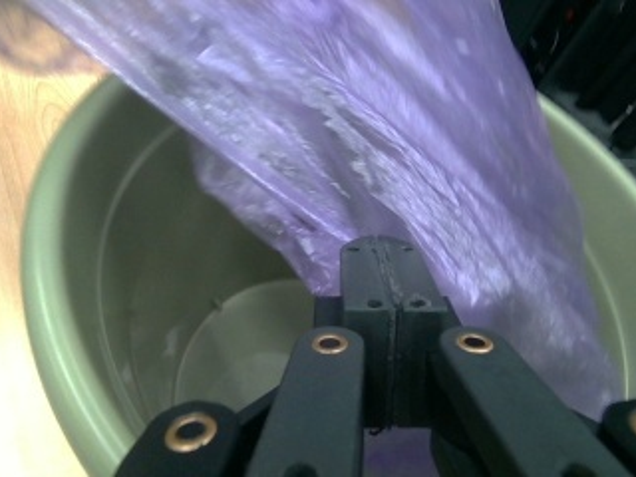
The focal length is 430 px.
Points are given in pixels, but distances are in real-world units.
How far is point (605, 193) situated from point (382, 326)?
0.156 metres

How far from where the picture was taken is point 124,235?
15.0 centimetres

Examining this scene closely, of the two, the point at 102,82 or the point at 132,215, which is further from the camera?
the point at 132,215

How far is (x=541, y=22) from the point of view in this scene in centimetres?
149.2

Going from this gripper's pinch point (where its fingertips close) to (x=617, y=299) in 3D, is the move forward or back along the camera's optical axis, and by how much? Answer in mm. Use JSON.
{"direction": "forward", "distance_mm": 59}

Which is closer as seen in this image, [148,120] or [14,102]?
[148,120]

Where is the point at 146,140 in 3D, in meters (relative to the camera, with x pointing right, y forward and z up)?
(-0.062, 0.159, 0.036)

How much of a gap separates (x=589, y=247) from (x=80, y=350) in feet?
0.644

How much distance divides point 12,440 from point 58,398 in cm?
21.0

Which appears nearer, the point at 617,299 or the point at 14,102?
the point at 617,299

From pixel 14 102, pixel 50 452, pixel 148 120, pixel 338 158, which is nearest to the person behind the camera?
pixel 338 158

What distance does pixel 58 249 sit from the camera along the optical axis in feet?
0.337

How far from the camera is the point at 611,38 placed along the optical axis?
175.5 cm

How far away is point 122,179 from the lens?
0.150 m

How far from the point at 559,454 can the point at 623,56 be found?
2261 millimetres

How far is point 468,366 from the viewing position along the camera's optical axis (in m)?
0.063

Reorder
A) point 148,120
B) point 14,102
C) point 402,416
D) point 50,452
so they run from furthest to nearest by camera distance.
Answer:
point 14,102, point 50,452, point 148,120, point 402,416

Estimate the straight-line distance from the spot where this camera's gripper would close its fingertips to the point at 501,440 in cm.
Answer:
6.5

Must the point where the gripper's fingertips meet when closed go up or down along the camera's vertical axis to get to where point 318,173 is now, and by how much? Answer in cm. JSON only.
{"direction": "up", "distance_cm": 2.5}

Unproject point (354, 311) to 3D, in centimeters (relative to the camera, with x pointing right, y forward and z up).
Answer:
(0.7, 7.7, -1.3)

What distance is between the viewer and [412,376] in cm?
7.9

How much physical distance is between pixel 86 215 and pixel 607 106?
233.1cm

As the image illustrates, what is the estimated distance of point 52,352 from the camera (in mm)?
90

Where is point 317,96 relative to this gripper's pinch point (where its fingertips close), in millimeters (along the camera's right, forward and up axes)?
(-15, 15, 48)

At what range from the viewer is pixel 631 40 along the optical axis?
1713mm

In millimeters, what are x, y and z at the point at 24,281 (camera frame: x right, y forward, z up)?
(-65, 98, -9)
